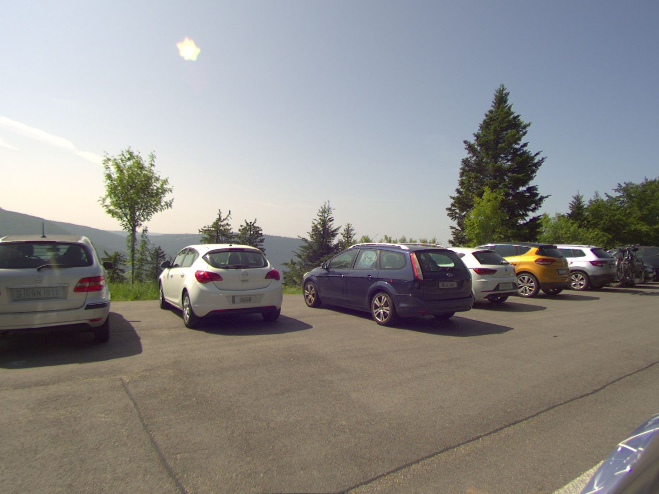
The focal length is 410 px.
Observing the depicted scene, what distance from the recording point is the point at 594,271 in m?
14.6

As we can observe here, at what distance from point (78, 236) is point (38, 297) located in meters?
1.24

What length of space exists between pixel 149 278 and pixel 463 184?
822 inches

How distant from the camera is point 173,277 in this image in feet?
26.8

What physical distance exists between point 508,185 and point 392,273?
2080 centimetres

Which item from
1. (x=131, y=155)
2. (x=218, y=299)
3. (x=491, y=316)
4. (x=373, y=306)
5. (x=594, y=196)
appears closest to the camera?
(x=218, y=299)

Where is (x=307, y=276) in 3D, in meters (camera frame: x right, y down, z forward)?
(-0.54, 0.70, 10.06)

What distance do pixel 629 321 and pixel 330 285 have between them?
603 cm

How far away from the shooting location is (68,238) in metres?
5.81

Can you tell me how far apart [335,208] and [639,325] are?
22728 millimetres

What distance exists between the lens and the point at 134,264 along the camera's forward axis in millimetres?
12851

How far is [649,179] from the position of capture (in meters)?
46.0

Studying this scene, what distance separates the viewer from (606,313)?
9.45 metres

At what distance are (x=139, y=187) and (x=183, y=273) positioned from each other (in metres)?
6.06

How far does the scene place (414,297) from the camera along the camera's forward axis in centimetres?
720

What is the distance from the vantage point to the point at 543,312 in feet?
31.2

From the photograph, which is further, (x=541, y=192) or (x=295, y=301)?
(x=541, y=192)

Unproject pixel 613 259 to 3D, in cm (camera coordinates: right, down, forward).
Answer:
(967, 42, 1465)

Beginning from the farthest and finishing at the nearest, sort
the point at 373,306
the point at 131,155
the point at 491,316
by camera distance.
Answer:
1. the point at 131,155
2. the point at 491,316
3. the point at 373,306

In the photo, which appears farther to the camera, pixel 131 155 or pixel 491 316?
pixel 131 155

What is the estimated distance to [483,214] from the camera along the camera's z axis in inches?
809

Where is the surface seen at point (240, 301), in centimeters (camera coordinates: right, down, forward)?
(-154, 91, 700)

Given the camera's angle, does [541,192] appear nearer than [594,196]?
Yes
